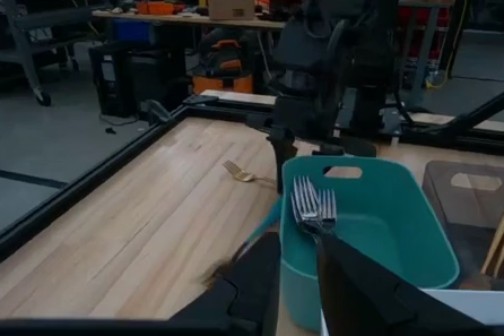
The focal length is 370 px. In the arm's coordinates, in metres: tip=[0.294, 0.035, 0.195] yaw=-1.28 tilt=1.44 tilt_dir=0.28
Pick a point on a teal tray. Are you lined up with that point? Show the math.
Teal tray: pixel (387, 225)
Where the gripper would land, going straight down: below the image
Gap right in the image ≈ 0.143 m
Gap up in the image ≈ 0.291 m
Image right, in the arm's axes = (cos(yaw), sin(yaw)) = (cos(-1.28), sin(-1.28)) = (0.287, -0.958)
Image up, in the arm's axes = (-sin(yaw), cos(yaw)) = (0.958, 0.287)
Move = gap right * image right + gap up * image up = 0.143 * (0.287, -0.958) + 0.291 * (0.958, 0.287) = (0.320, -0.053) m
New position = tip + move = (0.294, 0.035) + (0.320, -0.053) = (0.614, -0.018) m
Distance to move = sqrt(0.320^2 + (-0.053)^2) = 0.324 m
Lined up (within 0.02 m)? 0.324 >= 0.02, so no
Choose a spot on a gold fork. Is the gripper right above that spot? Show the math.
Gold fork: pixel (246, 177)
Where the gripper would land, going straight down: below the image
Gap right in the image ≈ -0.036 m
Gap up in the image ≈ 0.413 m
Image right, in the arm's axes = (cos(yaw), sin(yaw)) = (cos(-1.28), sin(-1.28)) = (0.287, -0.958)
Image up, in the arm's axes = (-sin(yaw), cos(yaw)) = (0.958, 0.287)
Move = gap right * image right + gap up * image up = -0.036 * (0.287, -0.958) + 0.413 * (0.958, 0.287) = (0.385, 0.153) m
New position = tip + move = (0.294, 0.035) + (0.385, 0.153) = (0.679, 0.188) m
Distance to move = sqrt(0.385^2 + 0.153^2) = 0.414 m
Lined up (within 0.02 m)? 0.414 >= 0.02, so no
